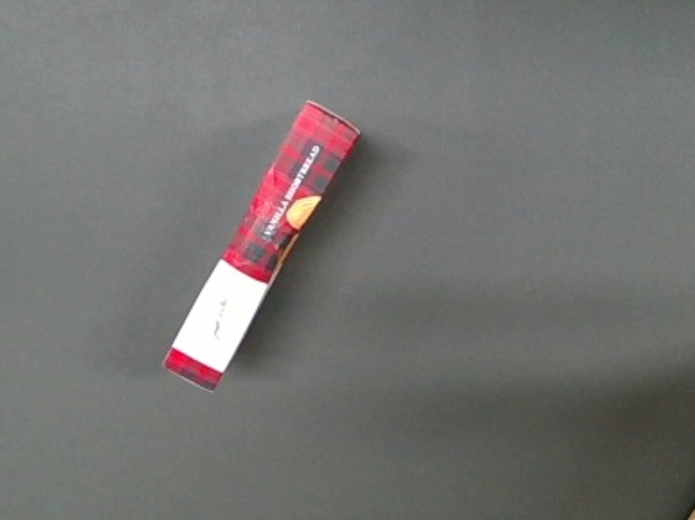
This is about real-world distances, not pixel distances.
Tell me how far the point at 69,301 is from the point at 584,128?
0.422m

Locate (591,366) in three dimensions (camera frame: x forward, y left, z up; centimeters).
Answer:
(57.9, -20.2, -8.9)

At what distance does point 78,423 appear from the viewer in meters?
0.573

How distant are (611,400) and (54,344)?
46.4 cm

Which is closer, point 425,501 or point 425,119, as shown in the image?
point 425,119

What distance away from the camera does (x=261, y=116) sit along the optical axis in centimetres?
52.6

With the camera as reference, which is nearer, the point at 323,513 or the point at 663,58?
the point at 663,58

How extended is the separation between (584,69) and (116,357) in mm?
426

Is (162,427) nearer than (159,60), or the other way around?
(159,60)

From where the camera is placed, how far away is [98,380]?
56.5 centimetres

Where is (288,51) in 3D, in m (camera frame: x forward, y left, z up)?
(0.518, 0.043, 0.151)

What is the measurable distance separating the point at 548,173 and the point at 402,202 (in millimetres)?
113

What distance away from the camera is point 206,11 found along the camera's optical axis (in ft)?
1.675

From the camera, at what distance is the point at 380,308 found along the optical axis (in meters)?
0.562

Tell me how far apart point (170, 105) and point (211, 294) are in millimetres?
146

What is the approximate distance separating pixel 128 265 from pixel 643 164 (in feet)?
1.335

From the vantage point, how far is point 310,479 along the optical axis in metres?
0.591

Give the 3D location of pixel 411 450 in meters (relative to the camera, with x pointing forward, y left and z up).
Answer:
(0.590, -0.054, -0.164)

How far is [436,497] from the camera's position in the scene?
0.600m

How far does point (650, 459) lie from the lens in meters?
0.601

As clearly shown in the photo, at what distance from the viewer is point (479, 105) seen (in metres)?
0.531
